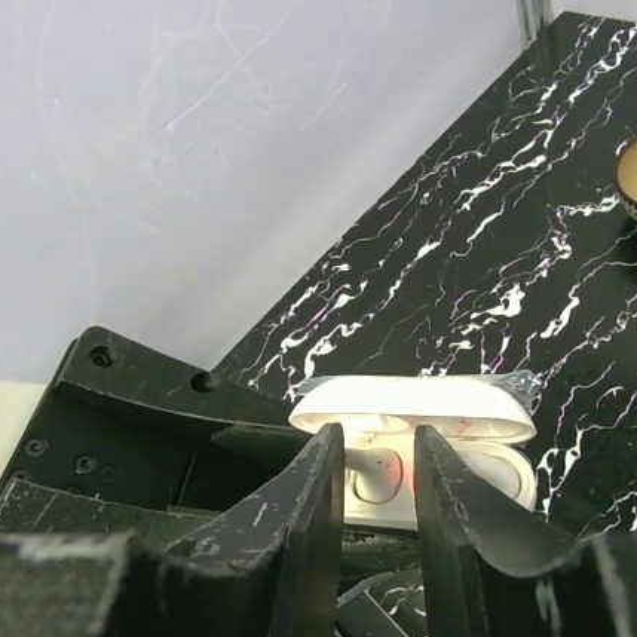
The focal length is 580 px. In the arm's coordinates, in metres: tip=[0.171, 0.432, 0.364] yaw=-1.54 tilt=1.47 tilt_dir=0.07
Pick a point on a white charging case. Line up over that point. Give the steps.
White charging case: at (377, 409)
Going straight down, the gripper lands at: (386, 451)
Error right in the image ≈ 0.002 m
Error up in the image ≈ 0.007 m
Image right, in the arm's axes = (cos(yaw), sin(yaw)) = (cos(-1.54), sin(-1.54)) = (0.031, -1.000)
Image up, in the arm's axes = (-sin(yaw), cos(yaw)) = (1.000, 0.031)
Move = error right × image right + error up × image up = 0.002 × (0.031, -1.000) + 0.007 × (1.000, 0.031) = (0.007, -0.002) m
New position = tip + move = (0.171, 0.432) + (0.007, -0.002) = (0.178, 0.430) m
Length of the move = √(0.007² + (-0.002)²) = 0.007 m
Lined up already (within 0.02 m)? 0.007 < 0.02, so yes
